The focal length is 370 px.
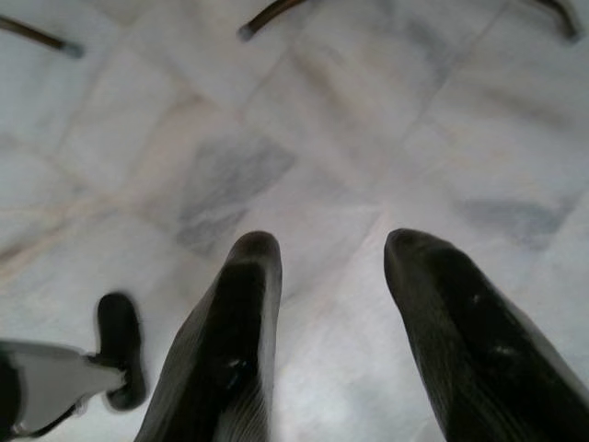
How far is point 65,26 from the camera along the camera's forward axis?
791 mm

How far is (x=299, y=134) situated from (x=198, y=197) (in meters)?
0.220

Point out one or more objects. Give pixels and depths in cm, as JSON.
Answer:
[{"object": "floor", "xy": [350, 120], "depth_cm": 70.9}]

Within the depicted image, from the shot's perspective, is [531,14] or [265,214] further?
[531,14]

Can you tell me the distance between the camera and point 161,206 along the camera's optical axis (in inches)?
26.60

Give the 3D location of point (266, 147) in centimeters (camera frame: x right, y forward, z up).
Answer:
(-5.4, 69.4, 13.2)

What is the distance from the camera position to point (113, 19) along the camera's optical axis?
0.795 metres

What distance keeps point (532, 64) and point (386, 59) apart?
368 millimetres

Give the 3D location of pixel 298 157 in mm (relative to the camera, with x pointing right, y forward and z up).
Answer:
(6, 693, 115)

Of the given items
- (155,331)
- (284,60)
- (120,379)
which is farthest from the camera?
(284,60)

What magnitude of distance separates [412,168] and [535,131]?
0.337m

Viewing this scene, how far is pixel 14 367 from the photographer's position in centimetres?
35.1

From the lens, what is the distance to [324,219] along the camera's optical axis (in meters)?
0.681

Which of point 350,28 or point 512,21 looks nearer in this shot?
point 350,28

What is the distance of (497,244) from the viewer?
68.6cm

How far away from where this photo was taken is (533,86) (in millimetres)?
842

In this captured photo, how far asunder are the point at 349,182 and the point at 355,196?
28 millimetres

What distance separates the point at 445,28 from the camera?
0.817 metres
